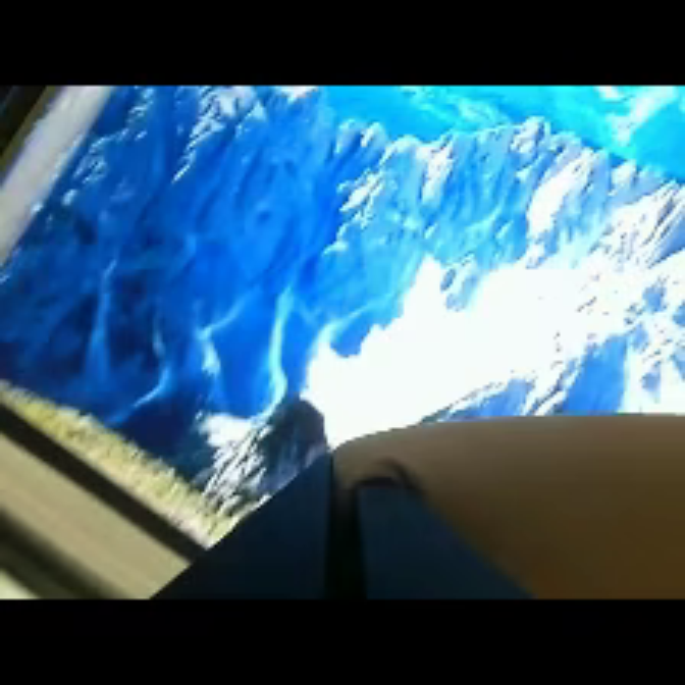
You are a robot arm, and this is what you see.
How much distance separates the camera from pixel <377, 273> in inches? Number only.
15.2

I want to know how far pixel <402, 194> is from the camera. Measure in inches. Number only.
15.4

How far back from the lens is pixel <365, 353> in inches? Number only.
15.1

How much distance lies between pixel <662, 218> and pixel <402, 194>, point to point in inches? Number only.
5.1

Tell me the distance between the camera and pixel <74, 524>. Measure in inches. Number only.
16.2

Depth reading at pixel <50, 558> in inches? Number only.
16.1

Find the distance between pixel <353, 337> and the camera. Measure in inches. Number only.
15.2

